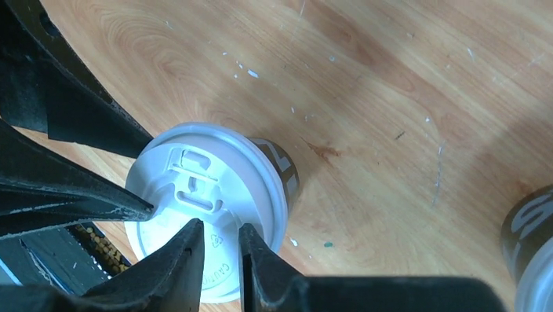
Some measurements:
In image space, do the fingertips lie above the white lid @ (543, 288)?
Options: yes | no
yes
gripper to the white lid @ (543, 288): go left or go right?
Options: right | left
right
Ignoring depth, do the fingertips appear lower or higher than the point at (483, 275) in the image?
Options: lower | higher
higher
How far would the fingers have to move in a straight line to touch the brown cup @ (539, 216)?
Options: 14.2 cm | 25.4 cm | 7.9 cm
14.2 cm
